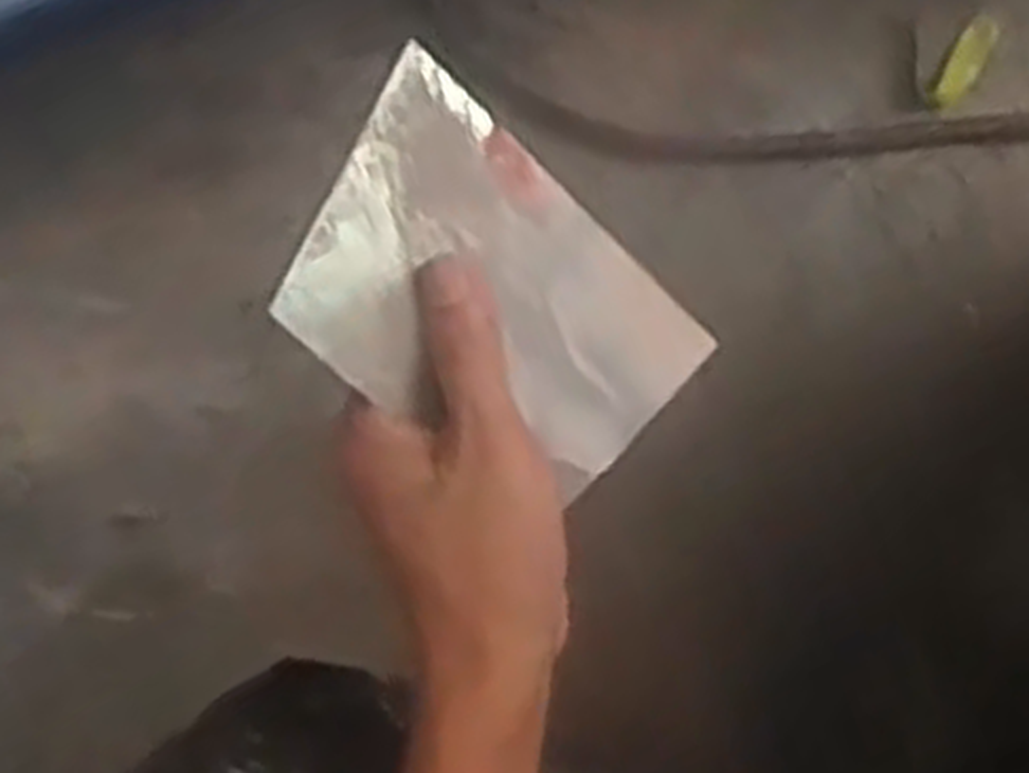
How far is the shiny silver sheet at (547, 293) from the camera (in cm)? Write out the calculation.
Edge pixels: (342, 167), (640, 434)
Real size ≈ 13.1 cm
Size in the image = √((640 - 342)² + (434 - 167)²) = 400 px
Focal length ≈ 1520 px
Distance from the camera = focal length × real size / size in the image = 1520 × 13.1 / 400 = 49.8 cm
